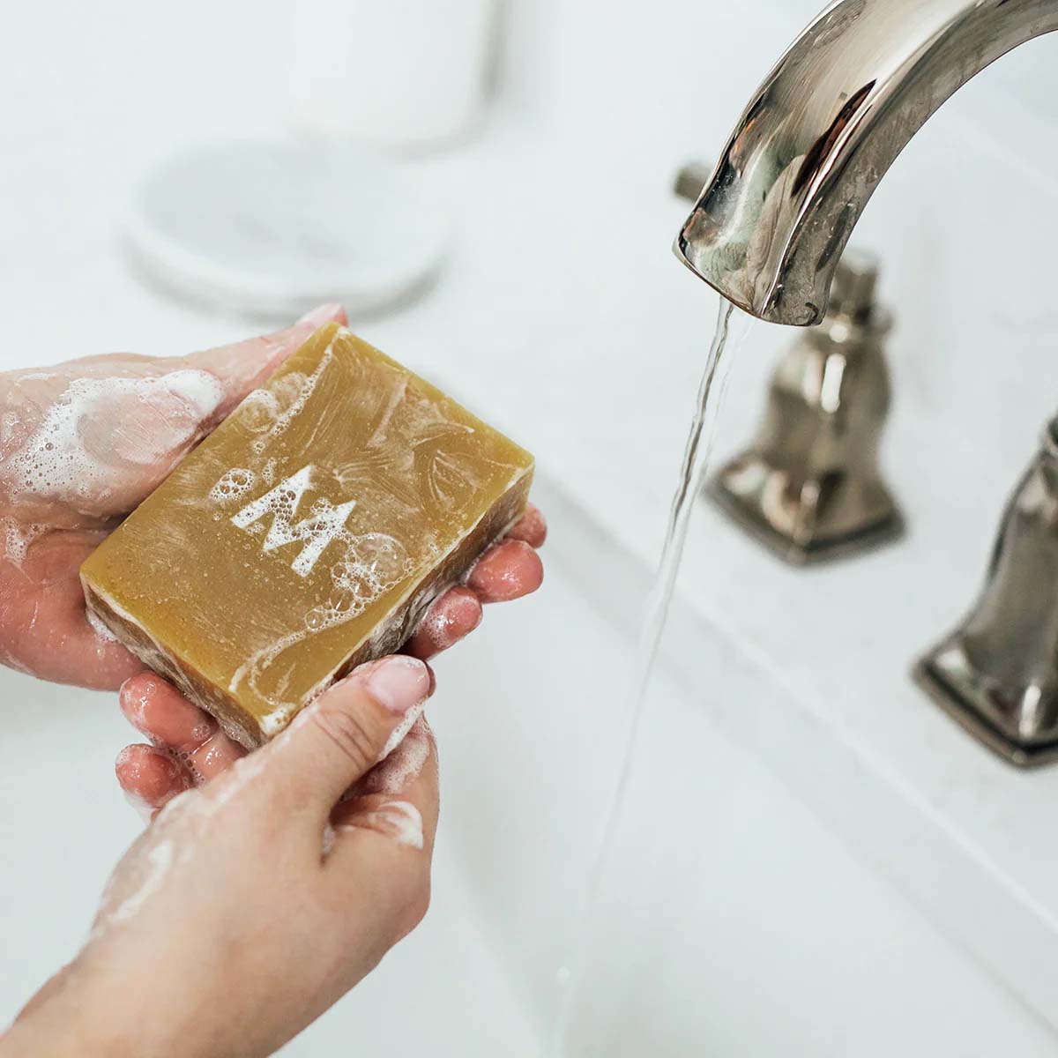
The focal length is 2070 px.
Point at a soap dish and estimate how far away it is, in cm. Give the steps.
Location: (287, 227)
Edge pixels: (129, 221), (446, 237)
Size in pixels = √((446 − 129)² + (237 − 221)²) = 317 px
Actual size ≈ 11.2 cm
Depth = focal length × actual size / size in pixels = 2070 × 11.2 / 317 = 73.1 cm
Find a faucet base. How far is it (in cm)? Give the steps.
Location: (803, 520)
Edge pixels: (705, 493), (898, 538)
Size in pixels = √((898 − 705)² + (538 − 493)²) = 198 px
Actual size ≈ 6.0 cm
Depth = focal length × actual size / size in pixels = 2070 × 6.0 / 198 = 62.7 cm
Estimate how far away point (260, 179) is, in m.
0.752
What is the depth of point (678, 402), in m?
0.677
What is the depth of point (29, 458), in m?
0.563
